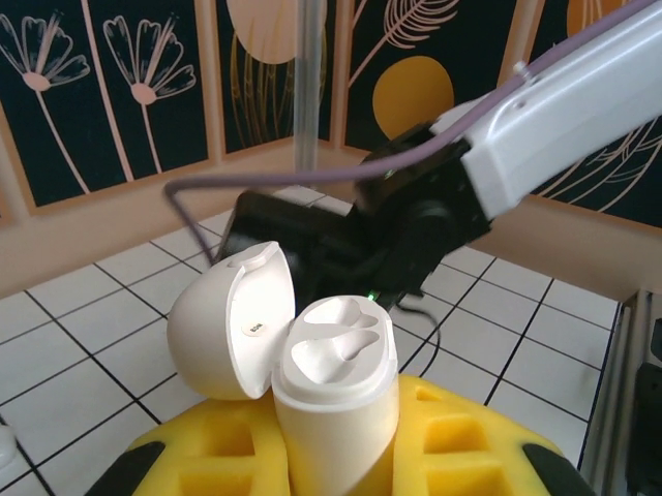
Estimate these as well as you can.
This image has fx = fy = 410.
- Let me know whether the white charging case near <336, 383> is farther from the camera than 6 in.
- No
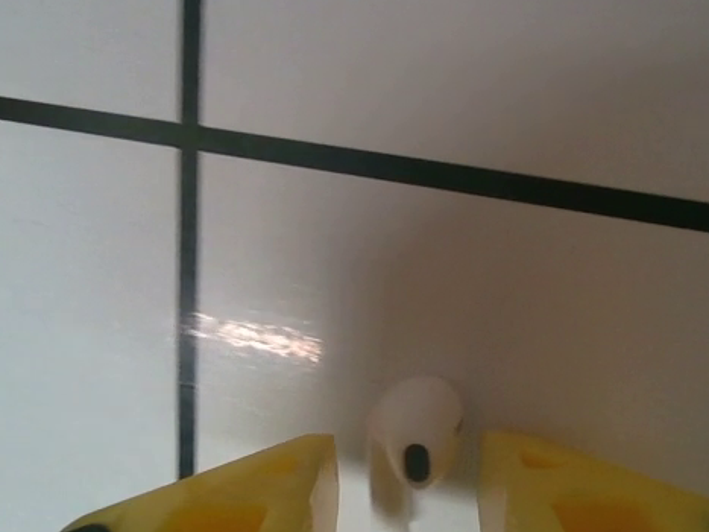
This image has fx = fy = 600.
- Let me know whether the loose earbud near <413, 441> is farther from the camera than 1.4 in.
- Yes
